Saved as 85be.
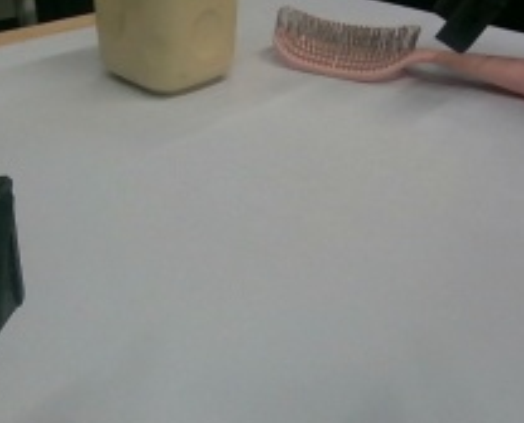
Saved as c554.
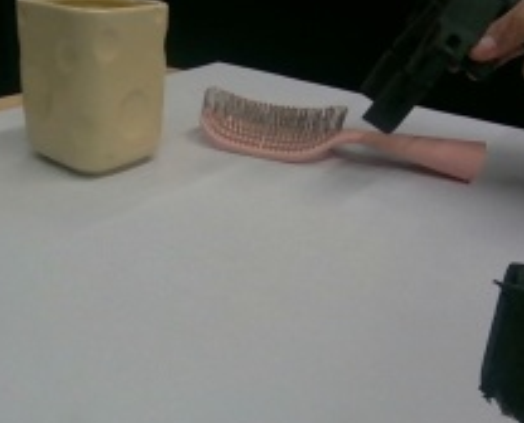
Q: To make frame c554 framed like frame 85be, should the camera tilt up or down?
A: Down
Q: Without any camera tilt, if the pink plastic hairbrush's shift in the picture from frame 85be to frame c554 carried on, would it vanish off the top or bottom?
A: Bottom
